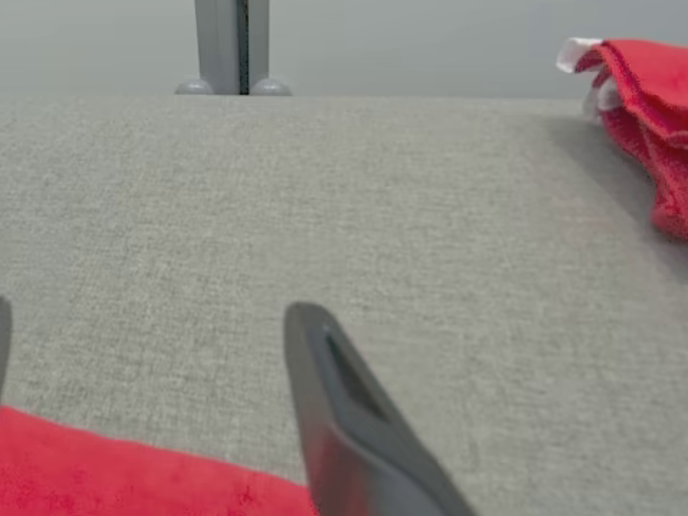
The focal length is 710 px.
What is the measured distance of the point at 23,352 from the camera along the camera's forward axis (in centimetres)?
19.1

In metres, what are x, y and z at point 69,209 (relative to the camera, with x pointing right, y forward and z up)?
(-0.104, 0.256, 0.020)

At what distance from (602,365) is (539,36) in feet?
1.565

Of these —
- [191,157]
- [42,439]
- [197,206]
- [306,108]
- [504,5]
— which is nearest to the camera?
[42,439]

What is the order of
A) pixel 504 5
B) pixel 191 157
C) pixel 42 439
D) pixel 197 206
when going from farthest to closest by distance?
pixel 504 5, pixel 191 157, pixel 197 206, pixel 42 439

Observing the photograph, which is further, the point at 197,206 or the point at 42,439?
the point at 197,206

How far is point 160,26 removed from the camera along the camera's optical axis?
625mm

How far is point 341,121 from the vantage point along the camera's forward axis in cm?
34.5

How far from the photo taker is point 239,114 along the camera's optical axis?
349 mm

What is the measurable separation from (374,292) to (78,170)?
140 millimetres

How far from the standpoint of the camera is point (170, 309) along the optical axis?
212 millimetres

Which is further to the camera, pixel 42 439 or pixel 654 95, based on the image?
pixel 654 95

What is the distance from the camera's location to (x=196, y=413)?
0.181 meters

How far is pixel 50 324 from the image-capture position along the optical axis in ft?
0.661

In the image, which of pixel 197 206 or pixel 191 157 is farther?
pixel 191 157

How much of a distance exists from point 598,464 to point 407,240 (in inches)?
3.78

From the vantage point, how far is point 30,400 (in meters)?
0.178

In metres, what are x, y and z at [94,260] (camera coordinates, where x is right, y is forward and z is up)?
(-0.084, 0.229, 0.000)

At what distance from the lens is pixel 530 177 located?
29.7cm

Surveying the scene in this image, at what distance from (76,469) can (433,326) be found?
110mm

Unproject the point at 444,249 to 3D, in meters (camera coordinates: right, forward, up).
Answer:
(0.031, 0.250, 0.003)

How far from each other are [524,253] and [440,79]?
1.420ft

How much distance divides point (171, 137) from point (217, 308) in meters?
0.132
